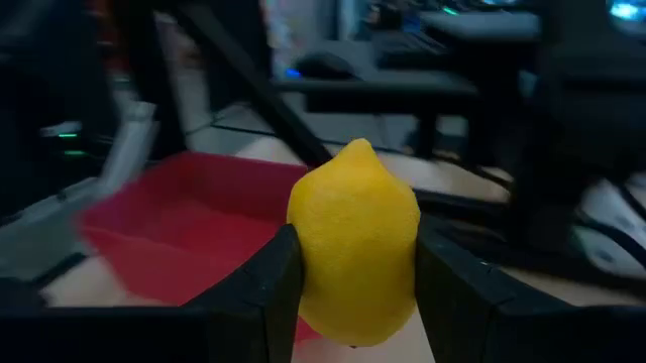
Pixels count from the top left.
Please estimate how far the spot at (x=452, y=261) lies from the spot at (x=513, y=259). (Unit: centimetres) No need to be exact.
22 cm.
Find a yellow lemon-like fruit. Give the pixel, then the depth in centimetres. (Use 'absent' if it's out of view.)
(x=353, y=247), 9 cm
